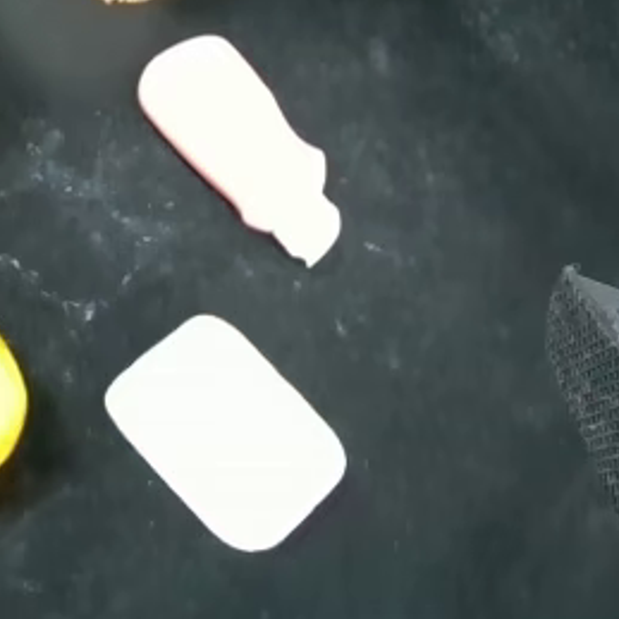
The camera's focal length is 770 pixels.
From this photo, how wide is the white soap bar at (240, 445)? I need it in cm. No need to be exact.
9 cm
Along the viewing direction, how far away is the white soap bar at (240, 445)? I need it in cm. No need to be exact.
30 cm
